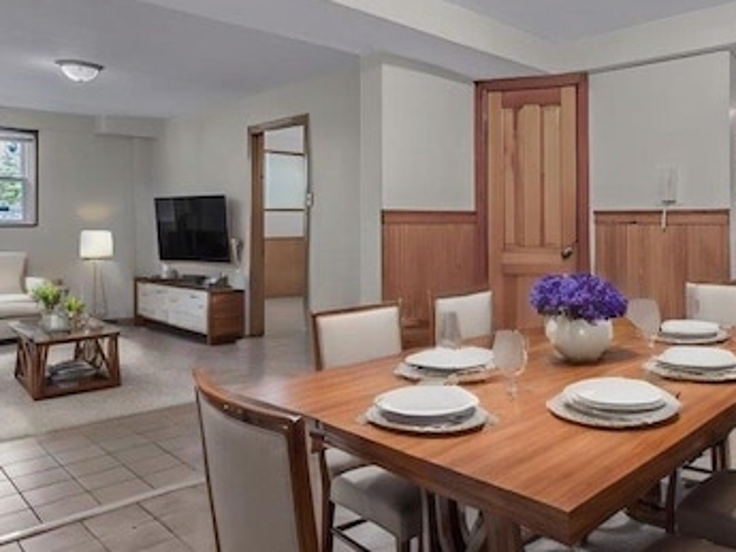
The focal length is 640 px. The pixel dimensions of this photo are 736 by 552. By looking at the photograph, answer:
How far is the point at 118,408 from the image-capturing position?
4.47m

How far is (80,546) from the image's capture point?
2.65 metres

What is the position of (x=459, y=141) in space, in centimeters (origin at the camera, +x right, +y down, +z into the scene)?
(64, -93, 429)

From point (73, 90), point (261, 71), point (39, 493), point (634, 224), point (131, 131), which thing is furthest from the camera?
point (131, 131)

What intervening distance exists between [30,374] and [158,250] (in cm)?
344

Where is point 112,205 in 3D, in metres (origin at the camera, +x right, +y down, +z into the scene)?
(-2.98, -0.87, 8.30)

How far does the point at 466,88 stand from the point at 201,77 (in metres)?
2.64

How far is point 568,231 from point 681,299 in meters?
0.84

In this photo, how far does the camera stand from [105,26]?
171 inches

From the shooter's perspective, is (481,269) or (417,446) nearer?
(417,446)

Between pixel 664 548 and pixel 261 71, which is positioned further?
pixel 261 71

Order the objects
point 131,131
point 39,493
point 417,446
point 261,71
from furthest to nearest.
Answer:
point 131,131 > point 261,71 > point 39,493 > point 417,446

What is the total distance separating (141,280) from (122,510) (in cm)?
514

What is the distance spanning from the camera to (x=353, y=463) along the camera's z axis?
2101 millimetres

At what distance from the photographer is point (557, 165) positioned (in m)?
4.07

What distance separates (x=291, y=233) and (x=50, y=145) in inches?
111

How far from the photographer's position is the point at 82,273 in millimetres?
8137

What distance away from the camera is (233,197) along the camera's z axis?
696 cm

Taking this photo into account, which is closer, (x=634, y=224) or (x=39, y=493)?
(x=39, y=493)

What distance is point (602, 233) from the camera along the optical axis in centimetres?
393

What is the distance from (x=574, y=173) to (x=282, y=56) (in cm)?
241

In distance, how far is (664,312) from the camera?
12.1 feet

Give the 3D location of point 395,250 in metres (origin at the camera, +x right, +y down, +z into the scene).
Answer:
(0.20, -0.17, 4.10)
